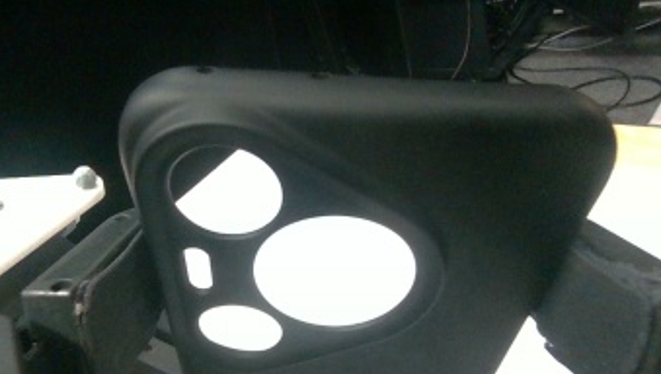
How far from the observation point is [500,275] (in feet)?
0.251

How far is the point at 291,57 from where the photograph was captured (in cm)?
156.3

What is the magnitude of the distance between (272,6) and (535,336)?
139.6cm

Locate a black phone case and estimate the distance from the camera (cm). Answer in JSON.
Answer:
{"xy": [470, 195], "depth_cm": 6.8}

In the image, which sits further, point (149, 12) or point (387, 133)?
point (149, 12)

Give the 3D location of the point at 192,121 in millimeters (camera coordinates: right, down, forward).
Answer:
(-20, -9, 60)

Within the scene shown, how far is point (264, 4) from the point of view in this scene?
4.620 feet

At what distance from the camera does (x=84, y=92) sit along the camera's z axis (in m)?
0.938

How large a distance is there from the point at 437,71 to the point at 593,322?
1642 millimetres

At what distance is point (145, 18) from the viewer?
1.055m

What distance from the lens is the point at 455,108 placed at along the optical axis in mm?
62

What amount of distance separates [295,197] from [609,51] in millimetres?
2007

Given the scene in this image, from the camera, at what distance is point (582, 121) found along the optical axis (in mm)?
64

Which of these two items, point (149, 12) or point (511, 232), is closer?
point (511, 232)

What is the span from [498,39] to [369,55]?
50.5 cm

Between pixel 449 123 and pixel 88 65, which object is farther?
pixel 88 65

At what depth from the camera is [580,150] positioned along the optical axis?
0.066m

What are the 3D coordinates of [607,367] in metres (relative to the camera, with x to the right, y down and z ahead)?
(0.045, 0.030, 0.072)
